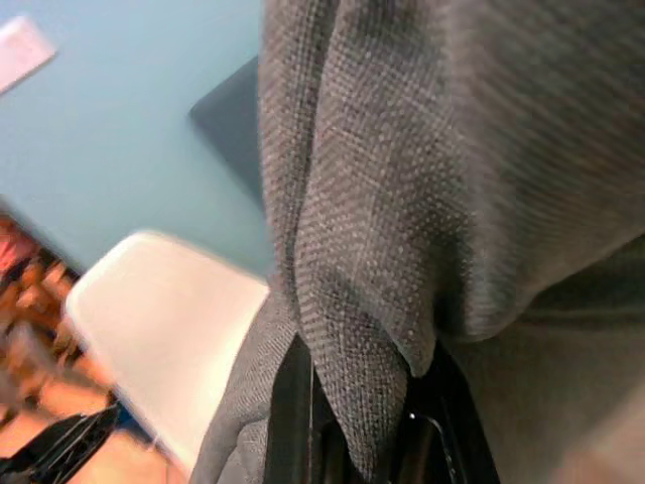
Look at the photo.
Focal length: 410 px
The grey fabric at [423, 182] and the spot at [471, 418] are 3.9 cm apart.
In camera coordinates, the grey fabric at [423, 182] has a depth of 5.8 cm.
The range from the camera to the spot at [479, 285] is 6.4 cm.
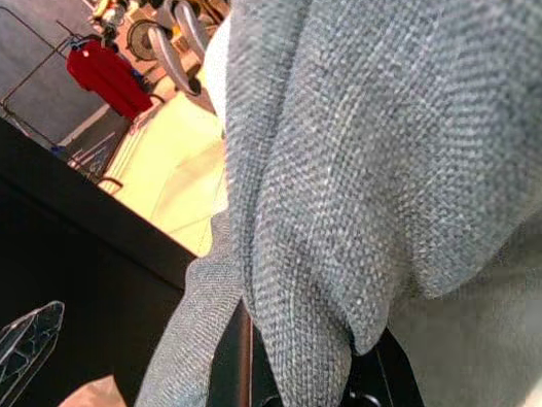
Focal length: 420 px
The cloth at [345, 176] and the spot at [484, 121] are 1.9 cm apart.
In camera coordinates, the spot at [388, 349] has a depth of 7.3 cm.
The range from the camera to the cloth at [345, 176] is 5.7 cm.
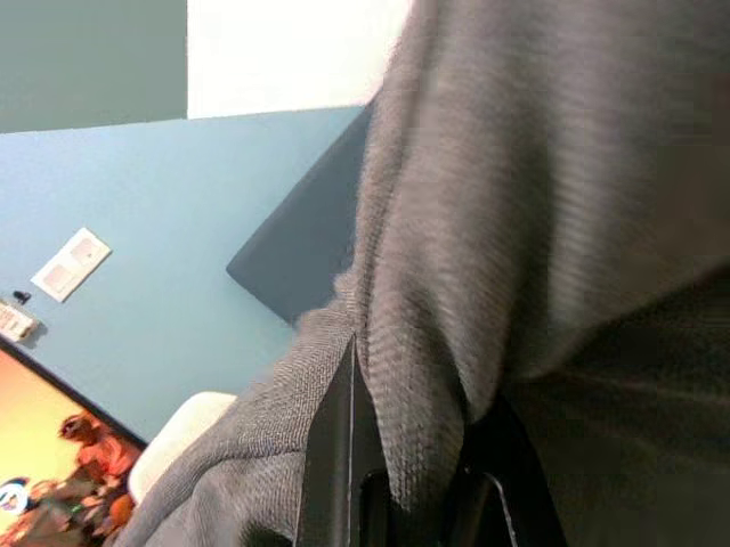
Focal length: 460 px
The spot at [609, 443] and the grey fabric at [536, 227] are 5.5 cm apart.
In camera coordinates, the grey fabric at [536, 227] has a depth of 6.1 cm.
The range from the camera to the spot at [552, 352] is 7.1 cm.
